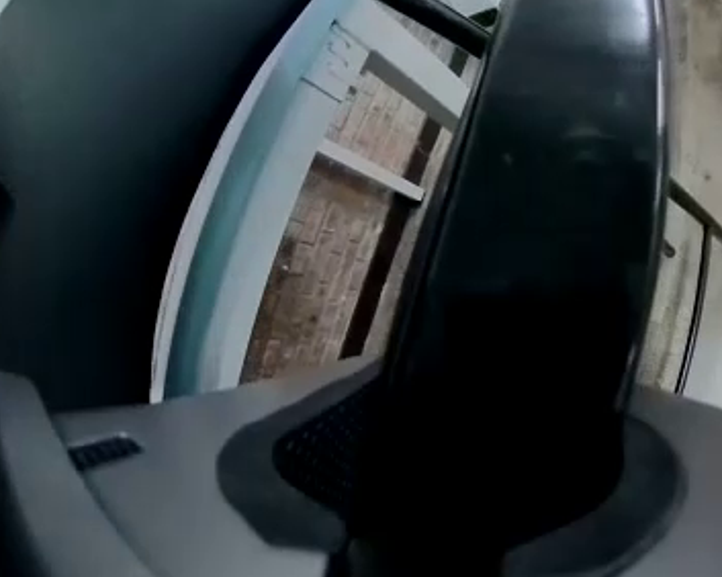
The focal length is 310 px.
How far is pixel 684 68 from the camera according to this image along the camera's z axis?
0.38m

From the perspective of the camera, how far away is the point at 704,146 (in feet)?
1.21

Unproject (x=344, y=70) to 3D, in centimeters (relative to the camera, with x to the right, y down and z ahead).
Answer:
(-2.8, -21.7, 27.0)

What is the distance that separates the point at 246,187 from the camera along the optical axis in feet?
0.93

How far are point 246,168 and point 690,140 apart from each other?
90.0cm

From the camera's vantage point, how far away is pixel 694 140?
1.276 ft

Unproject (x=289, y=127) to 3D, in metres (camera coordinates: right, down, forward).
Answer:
(-0.075, -0.148, 0.276)

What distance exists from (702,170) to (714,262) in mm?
222

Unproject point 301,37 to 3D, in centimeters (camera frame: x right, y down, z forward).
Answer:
(-7.1, -22.8, 23.8)

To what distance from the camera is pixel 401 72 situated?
29.3cm

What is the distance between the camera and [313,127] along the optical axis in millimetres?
286

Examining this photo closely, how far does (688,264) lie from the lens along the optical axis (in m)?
0.42

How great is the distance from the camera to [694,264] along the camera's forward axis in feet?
1.35

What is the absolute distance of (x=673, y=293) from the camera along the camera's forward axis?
1.477 feet
